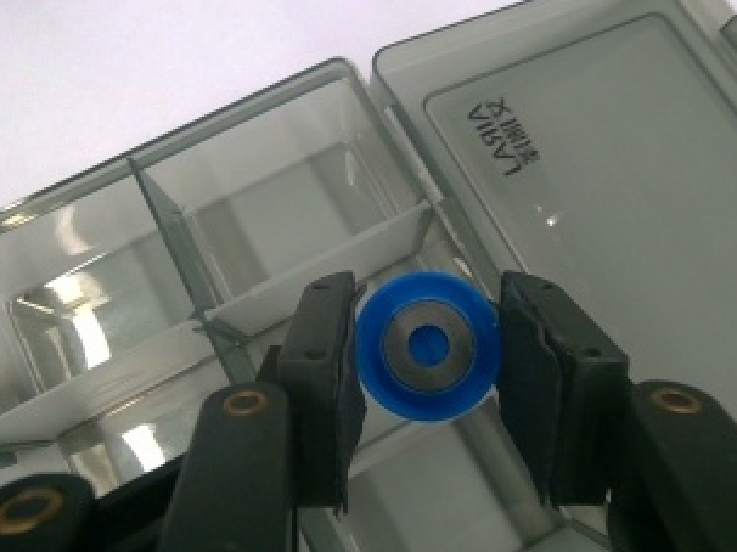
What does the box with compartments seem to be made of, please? It seems to be made of clear, slightly grey plastic.
Verify: point (490, 64) has smaller depth from the camera than point (504, 382). True or false? false
Who is nearer to the camera, point (414, 164) or point (604, 171)? Reply in plain English. Point (414, 164).
distance camera the small blue wheel @ (426, 346)
Reply in plain English. 9.0cm or so.
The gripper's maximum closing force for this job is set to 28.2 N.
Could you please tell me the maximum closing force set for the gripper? 28.2 N.
How far away from the viewer does point (380, 480) sit? Reply in plain English. I'd say 15.9cm.
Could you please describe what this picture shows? A dark two-jawed gripper is holding a round blue object with a grey ring in its middle, above an open, see-through compartment box on a pale surface.
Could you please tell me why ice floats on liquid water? Ice floats because it is less dense than liquid water.
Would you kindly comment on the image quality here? The image is a little soft and grainy, with some bright reflections.
